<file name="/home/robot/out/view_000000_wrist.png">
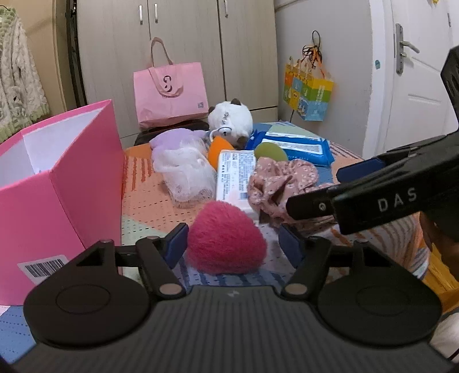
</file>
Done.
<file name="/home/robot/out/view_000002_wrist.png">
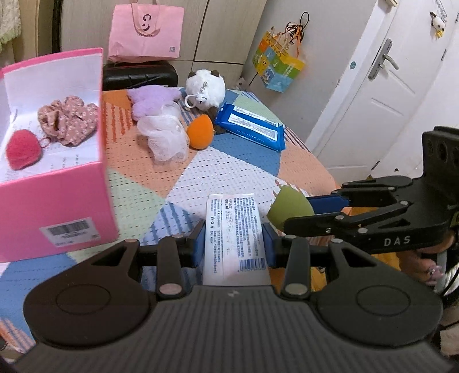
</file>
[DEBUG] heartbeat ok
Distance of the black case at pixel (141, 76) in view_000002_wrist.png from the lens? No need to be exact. ~75 cm
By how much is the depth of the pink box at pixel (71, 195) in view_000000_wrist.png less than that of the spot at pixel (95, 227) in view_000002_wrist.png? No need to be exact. 5 cm
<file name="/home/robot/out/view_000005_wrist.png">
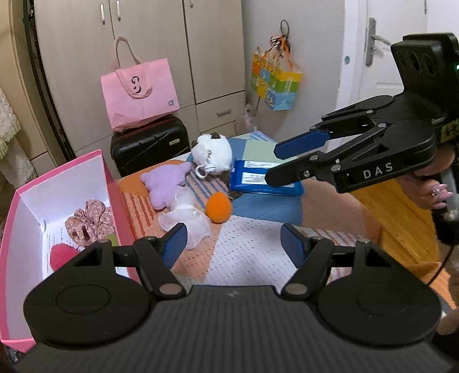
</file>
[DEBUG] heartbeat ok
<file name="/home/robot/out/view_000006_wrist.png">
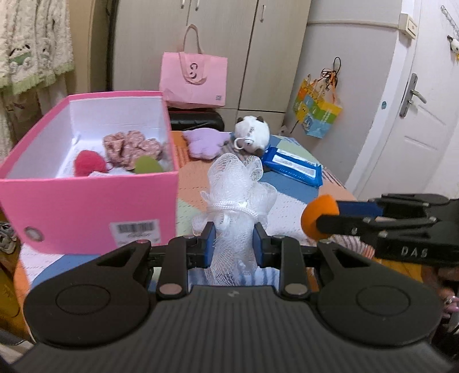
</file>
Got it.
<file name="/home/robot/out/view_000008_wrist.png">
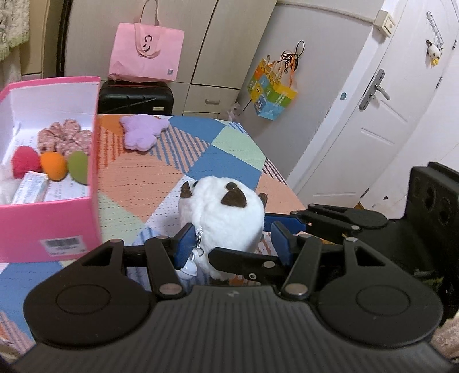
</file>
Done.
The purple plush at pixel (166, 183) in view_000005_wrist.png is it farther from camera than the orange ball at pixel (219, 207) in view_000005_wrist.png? yes
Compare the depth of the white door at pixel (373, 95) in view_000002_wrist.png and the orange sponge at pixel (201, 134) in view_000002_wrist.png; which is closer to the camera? the orange sponge
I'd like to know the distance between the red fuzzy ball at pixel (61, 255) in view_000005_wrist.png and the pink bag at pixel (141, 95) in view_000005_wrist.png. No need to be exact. ~75 cm
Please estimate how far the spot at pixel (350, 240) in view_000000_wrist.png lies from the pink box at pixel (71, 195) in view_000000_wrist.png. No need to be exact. ~21 cm
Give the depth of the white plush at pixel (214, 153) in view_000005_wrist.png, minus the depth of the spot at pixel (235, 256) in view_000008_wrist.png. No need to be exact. 25 cm
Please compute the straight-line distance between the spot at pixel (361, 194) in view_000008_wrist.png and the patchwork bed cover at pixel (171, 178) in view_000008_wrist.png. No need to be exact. ~159 cm
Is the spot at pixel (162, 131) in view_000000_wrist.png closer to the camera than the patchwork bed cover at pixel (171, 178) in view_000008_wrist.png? no
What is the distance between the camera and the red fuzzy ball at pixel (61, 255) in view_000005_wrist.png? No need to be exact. ~23 cm
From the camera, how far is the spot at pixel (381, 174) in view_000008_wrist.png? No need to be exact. ~138 cm
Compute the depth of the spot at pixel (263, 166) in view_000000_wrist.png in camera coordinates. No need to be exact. ~21 cm
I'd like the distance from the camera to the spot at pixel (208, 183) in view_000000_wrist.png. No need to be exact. ~23 cm
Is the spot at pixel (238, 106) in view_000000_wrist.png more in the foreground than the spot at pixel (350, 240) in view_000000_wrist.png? no
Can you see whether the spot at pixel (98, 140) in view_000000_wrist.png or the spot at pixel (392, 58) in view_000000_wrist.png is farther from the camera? the spot at pixel (392, 58) in view_000000_wrist.png
